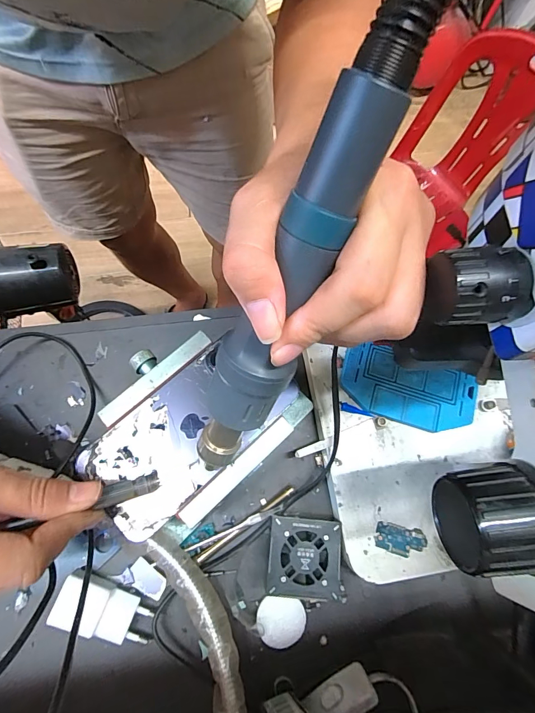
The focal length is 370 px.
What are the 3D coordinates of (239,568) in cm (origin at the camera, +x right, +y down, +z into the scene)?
(-2.3, 17.7, 30.9)

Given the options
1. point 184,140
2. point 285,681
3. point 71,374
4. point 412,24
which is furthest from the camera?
point 184,140

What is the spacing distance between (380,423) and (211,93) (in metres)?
0.441

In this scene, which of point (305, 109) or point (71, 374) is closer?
point (305, 109)

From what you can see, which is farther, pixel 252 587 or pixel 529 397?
pixel 252 587

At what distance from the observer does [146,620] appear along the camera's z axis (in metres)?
0.298

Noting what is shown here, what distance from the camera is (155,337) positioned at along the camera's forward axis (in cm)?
36.7

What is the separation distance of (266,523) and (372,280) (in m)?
0.249

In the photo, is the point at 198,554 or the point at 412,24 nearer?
the point at 412,24

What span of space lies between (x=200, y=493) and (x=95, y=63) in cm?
44.8

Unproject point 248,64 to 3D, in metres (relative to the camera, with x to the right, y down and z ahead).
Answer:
(-0.024, -0.361, 0.458)

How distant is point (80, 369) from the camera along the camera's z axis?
350mm

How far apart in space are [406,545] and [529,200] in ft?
0.854

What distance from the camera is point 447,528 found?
0.635 feet

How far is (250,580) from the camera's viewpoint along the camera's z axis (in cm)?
30.8

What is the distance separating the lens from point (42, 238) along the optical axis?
123.6cm

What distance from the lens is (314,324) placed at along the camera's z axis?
0.156m

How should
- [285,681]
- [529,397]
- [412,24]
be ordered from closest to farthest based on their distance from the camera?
[412,24] → [529,397] → [285,681]

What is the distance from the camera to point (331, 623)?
0.991 ft

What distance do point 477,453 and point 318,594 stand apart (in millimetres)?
176

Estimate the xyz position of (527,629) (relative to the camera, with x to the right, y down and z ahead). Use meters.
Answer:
(0.206, 0.217, 0.295)

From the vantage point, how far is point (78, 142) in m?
0.491

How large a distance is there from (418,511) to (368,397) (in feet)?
0.330
